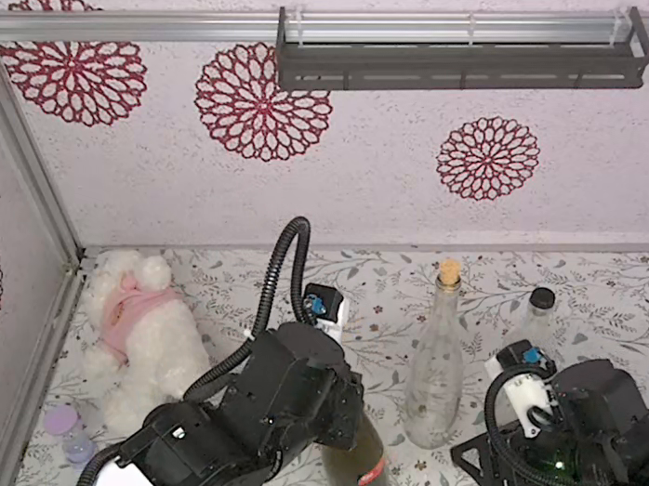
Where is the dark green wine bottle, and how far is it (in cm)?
(358, 479), 80.8 cm
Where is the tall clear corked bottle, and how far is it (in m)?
(427, 421), 1.022 m
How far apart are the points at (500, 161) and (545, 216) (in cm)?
15.3
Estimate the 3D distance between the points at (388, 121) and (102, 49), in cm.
42.8
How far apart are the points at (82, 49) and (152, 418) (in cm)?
71.6
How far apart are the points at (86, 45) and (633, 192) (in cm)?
90.4
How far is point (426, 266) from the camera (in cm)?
122.8
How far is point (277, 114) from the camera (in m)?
1.072
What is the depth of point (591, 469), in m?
0.621
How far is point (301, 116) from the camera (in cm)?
108.2
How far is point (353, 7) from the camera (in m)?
0.940
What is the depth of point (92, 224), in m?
1.233
